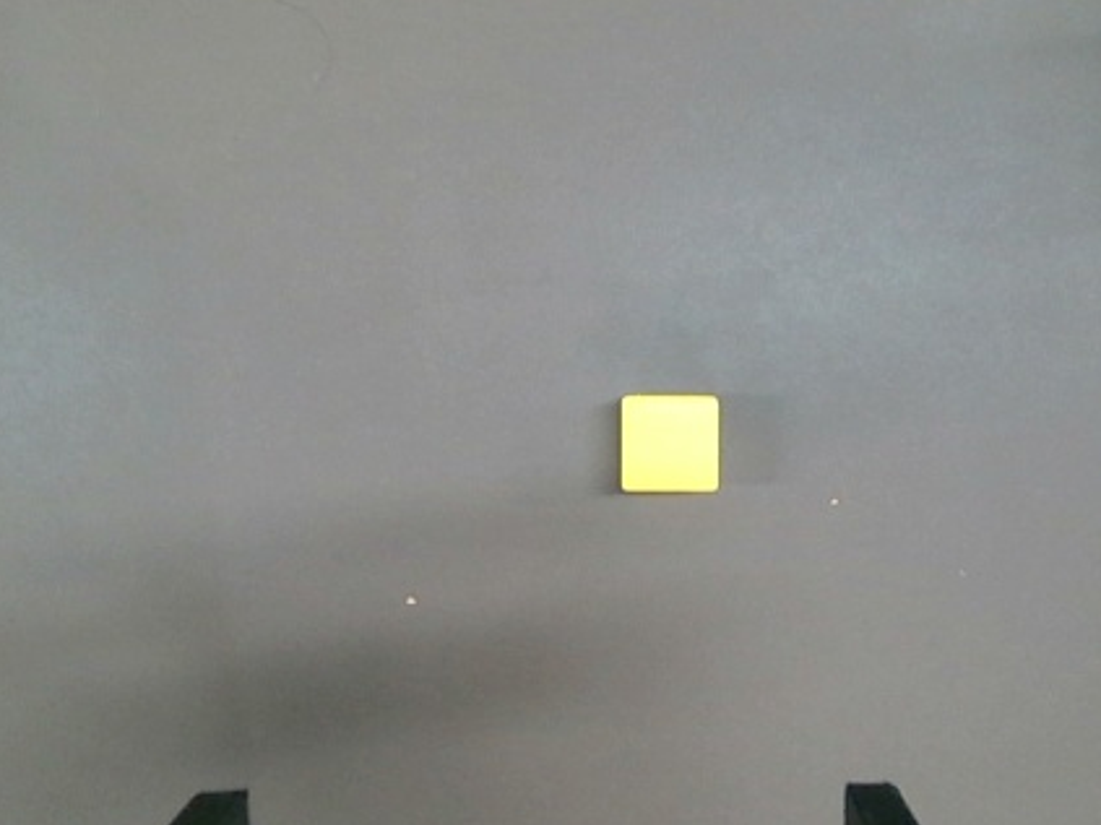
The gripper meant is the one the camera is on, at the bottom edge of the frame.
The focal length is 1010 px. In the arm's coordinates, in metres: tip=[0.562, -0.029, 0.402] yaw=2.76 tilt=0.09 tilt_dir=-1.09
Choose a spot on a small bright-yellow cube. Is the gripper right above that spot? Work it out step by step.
Small bright-yellow cube: at (670, 433)
Spot straight below the gripper: (641, 505)
Offset right in the image: about 0.016 m
Offset up in the image: about 0.042 m
Image right, in the arm's axes = (cos(yaw), sin(yaw)) = (cos(2.76), sin(2.76)) = (-0.928, 0.372)
Image up, in the arm's axes = (-sin(yaw), cos(yaw)) = (-0.372, -0.928)
Move = offset right * image right + offset up * image up = 0.016 * (-0.928, 0.372) + 0.042 * (-0.372, -0.928) = (-0.030, -0.033) m
Goal = tip + move = (0.562, -0.029) + (-0.030, -0.033) = (0.532, -0.062) m
Length of the move = sqrt((-0.030)^2 + (-0.033)^2) = 0.045 m
Lined up (within 0.02 m)? 0.045 >= 0.02, so no
